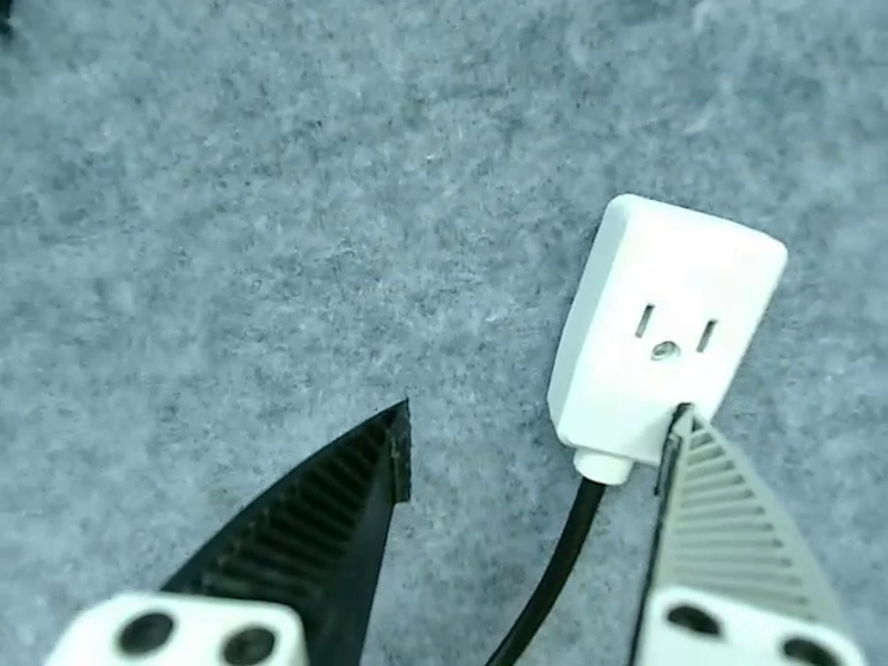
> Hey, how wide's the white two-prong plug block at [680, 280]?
A gripper closing on the white two-prong plug block at [680, 280] needs an opening of about 0.033 m.
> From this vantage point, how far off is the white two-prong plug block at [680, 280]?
The scene depth at the white two-prong plug block at [680, 280] is 0.115 m.
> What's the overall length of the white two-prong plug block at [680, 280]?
The span of the white two-prong plug block at [680, 280] along its longest direction is 0.058 m.
